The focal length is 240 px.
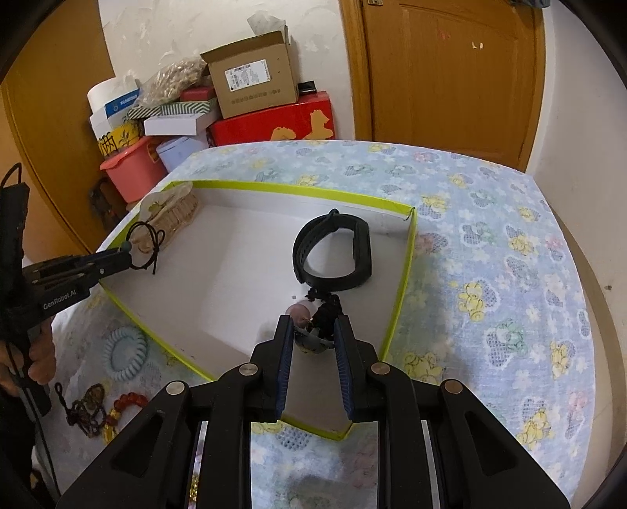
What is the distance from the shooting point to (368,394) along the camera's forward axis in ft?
0.226

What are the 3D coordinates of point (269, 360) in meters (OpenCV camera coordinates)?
(-0.016, 0.036, 0.084)

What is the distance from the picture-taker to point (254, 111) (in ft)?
2.074

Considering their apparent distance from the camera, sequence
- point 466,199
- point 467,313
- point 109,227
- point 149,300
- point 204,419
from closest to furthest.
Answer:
point 204,419 < point 467,313 < point 149,300 < point 466,199 < point 109,227

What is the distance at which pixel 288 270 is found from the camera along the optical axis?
0.176 metres

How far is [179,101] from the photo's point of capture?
0.538 metres

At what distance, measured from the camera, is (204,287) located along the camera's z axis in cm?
17.8

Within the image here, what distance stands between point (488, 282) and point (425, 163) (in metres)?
0.174

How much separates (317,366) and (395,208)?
11.8cm

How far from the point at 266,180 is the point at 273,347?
0.735ft

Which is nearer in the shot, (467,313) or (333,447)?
(333,447)

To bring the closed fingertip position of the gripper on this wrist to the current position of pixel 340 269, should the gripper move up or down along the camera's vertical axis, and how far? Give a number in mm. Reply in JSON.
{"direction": "up", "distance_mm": 32}

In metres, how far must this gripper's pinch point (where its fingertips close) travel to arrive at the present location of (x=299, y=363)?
0.023

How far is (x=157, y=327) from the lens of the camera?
160 mm

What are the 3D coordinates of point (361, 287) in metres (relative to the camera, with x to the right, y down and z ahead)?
(0.033, 0.017, 0.158)

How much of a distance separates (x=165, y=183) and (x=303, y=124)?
496 millimetres

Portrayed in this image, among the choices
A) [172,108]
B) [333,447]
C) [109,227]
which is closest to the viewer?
[333,447]

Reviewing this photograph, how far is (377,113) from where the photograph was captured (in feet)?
2.406

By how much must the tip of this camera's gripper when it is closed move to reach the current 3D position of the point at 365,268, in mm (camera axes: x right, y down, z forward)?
(32, -33, 19)

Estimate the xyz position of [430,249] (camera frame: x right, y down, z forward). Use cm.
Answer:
(9.1, -1.0, 17.1)

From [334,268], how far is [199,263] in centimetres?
11.8

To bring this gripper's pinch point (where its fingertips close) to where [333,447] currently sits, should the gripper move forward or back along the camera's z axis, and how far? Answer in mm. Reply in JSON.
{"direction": "back", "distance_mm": 31}

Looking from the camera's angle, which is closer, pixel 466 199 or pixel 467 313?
pixel 467 313

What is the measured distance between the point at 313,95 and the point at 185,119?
0.418 meters

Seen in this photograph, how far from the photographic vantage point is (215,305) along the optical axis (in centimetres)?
16.6

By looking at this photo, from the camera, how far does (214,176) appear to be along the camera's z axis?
1.012 ft

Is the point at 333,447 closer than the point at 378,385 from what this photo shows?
No
